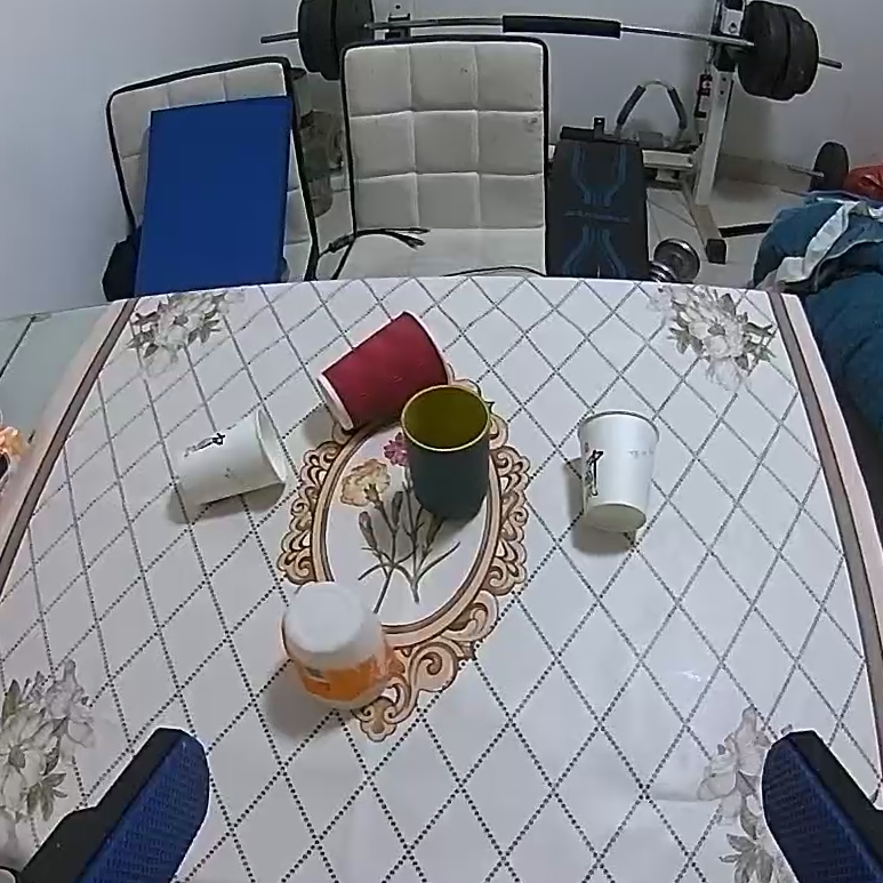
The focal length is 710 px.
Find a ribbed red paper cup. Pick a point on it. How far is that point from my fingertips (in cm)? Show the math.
Where the fingertips would meet: pixel (487, 732), depth ≈ 12.9 cm
Ribbed red paper cup: pixel (379, 382), depth ≈ 65.6 cm
Forward = object depth - fingertip depth = 65.6 - 12.9 = 52.7 cm
Right of the fingertips ≈ -9.8 cm
Down from the fingertips ≈ -18.5 cm
Total distance = √(forward² + right² + down²) = √(52.7² + (-9.8)² + (-18.5)²) = 56.7 cm
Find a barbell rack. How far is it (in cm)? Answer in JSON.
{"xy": [556, 26], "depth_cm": 165.5}
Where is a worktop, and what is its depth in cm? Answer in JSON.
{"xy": [716, 676], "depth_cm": 55.1}
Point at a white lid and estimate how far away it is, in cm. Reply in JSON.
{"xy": [334, 644], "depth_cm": 47.5}
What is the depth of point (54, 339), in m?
0.813
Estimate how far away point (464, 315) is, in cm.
79.3
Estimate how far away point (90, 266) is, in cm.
121.3
